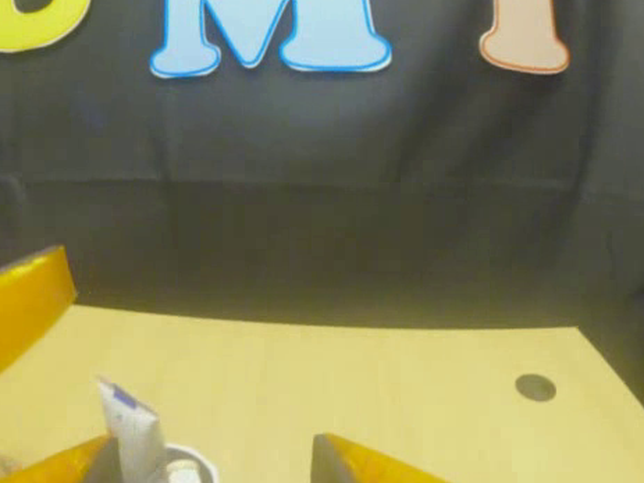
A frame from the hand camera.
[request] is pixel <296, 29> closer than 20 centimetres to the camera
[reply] Nope.
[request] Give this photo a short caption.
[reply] A gripper with orange fingers works over a pale tabletop in front of a dark cloth backdrop.
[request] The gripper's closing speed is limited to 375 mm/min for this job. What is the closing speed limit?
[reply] The closing speed limit is 375 mm/min.
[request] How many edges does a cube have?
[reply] Twelve edges
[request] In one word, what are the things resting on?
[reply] Table
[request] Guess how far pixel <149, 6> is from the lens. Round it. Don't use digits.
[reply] Fifty-five centimetres.
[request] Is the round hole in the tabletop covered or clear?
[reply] The round spot looks dark grey, but it isn't clear whether it is open or capped.
